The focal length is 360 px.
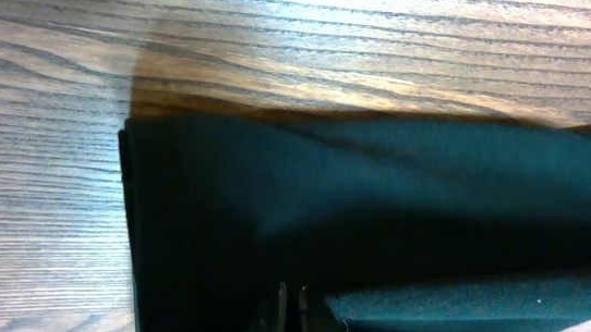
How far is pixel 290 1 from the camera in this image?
127 millimetres

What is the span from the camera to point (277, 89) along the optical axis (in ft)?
0.478

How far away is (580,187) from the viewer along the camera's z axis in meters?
0.197

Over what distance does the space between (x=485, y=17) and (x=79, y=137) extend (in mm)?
172

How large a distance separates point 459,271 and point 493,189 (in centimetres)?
5.1

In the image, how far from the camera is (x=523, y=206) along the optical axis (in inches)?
7.62

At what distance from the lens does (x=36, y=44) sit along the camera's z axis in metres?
0.116

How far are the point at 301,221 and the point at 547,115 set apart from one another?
5.68 inches

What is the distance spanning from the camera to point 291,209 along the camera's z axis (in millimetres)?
167

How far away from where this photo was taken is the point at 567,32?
0.161 metres

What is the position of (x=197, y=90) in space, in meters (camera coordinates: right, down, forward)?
(-0.038, -0.029, 0.139)

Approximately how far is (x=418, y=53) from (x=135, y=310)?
20.7cm

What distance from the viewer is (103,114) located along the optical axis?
0.443ft

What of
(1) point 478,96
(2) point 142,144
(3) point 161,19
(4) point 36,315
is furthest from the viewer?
(4) point 36,315

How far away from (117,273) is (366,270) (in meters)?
0.133

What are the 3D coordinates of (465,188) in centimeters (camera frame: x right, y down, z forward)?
(8.7, 1.2, 18.2)

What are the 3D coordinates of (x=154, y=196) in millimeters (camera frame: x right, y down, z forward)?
(-62, 13, 154)

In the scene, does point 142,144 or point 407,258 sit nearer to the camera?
point 142,144

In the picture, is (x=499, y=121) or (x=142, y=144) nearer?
(x=142, y=144)

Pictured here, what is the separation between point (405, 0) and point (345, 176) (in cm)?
7.7

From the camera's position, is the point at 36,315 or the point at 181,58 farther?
the point at 36,315

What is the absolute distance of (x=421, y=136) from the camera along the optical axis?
0.170 meters

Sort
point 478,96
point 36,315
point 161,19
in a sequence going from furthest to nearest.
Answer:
1. point 36,315
2. point 478,96
3. point 161,19
